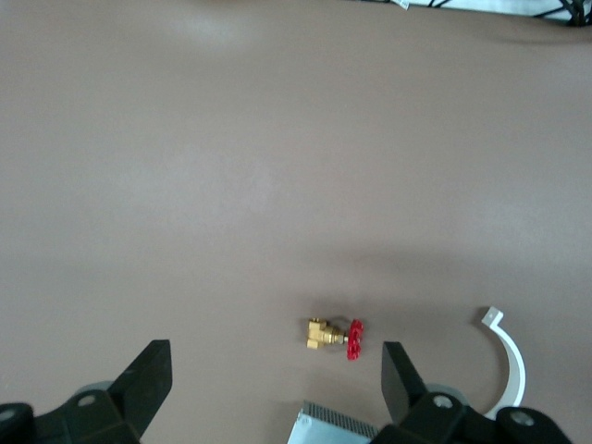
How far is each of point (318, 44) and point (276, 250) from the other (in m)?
0.292

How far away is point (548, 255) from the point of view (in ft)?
1.589

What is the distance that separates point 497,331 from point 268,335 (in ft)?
0.995

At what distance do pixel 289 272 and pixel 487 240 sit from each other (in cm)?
27.5

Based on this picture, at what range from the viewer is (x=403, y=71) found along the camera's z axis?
49.2cm

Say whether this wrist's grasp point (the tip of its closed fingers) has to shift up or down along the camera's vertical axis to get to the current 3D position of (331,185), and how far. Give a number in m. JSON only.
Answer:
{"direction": "up", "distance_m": 0.118}

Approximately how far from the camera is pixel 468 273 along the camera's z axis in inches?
19.25

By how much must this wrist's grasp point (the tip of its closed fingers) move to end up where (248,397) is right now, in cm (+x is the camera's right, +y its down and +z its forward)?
(-6.1, 17.9, 33.7)

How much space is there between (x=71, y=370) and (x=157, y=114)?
0.387 metres

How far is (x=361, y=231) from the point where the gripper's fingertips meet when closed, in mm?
349

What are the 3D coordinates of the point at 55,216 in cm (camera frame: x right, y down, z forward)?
(-35.0, -1.3, 51.1)

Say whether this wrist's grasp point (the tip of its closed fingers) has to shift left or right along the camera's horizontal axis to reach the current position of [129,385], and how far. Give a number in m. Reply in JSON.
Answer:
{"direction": "left", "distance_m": 0.045}

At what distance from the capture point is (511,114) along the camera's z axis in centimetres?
48.6

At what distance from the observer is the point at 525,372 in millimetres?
486

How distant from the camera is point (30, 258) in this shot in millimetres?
512

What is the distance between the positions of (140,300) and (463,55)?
0.567 metres

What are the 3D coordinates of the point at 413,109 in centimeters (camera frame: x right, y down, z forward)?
(15.7, -16.0, 49.2)

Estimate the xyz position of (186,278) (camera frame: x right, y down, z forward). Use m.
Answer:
(-0.159, 0.075, 0.505)

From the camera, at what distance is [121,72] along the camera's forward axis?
1.665 ft

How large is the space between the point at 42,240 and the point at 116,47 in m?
0.297

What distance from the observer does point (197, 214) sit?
0.504 m

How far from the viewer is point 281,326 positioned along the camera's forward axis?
499 millimetres
